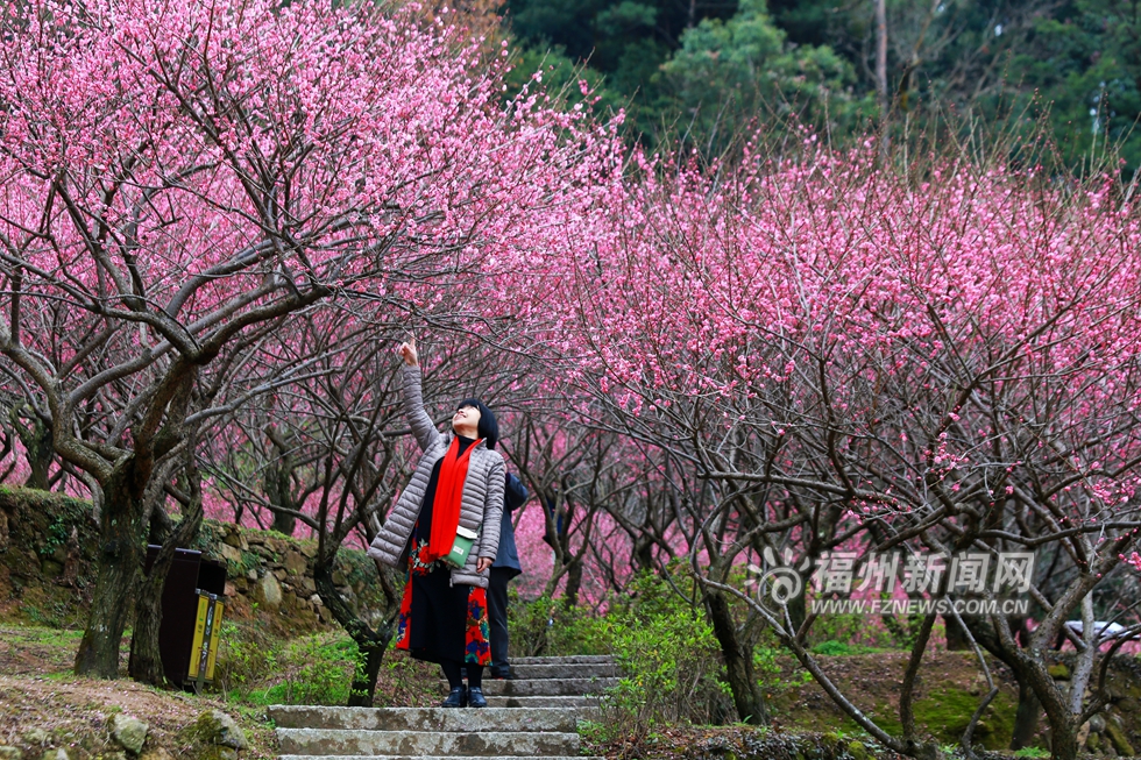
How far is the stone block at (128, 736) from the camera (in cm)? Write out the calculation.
Edges: (107, 723), (145, 740)
Real span ≈ 18.5 cm
Span in the image = √((145 − 107)² + (740 − 723)²) = 42 px
Focal length ≈ 2040 px
Depth = focal length × real span / span in the image = 2040 × 18.5 / 42 = 898.6 cm
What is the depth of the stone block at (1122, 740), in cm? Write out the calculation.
Edges: (1107, 721), (1130, 756)
Real span ≈ 37.1 cm
Span in the image = √((1130 − 1107)² + (756 − 721)²) = 42 px
Depth = focal length × real span / span in the image = 2040 × 37.1 / 42 = 1802.0 cm
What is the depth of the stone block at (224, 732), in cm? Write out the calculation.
Edges: (194, 725), (246, 737)
Real span ≈ 24.7 cm
Span in the image = √((246 − 194)² + (737 − 725)²) = 53 px
Depth = focal length × real span / span in the image = 2040 × 24.7 / 53 = 950.7 cm
